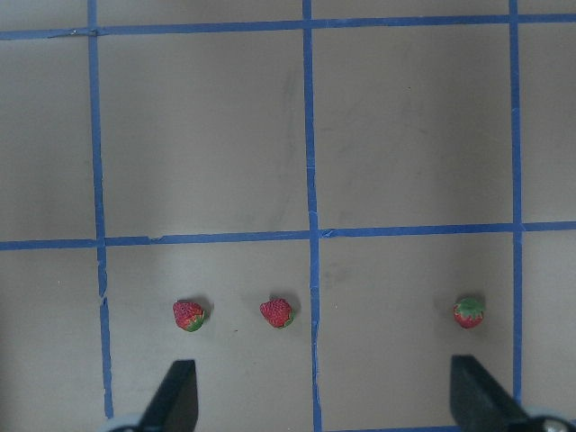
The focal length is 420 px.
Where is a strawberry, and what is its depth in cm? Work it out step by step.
Location: (276, 310)
Endpoints: (271, 300), (284, 325)
Span in pixels = sqrt((284 - 271)**2 + (325 - 300)**2) = 28 px
Real span ~ 3.1 cm
Depth = focal length * real span / span in pixels = 420 * 3.1 / 28 = 46.5 cm
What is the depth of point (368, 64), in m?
0.470
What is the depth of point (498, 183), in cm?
47.8
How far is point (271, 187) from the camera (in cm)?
47.5
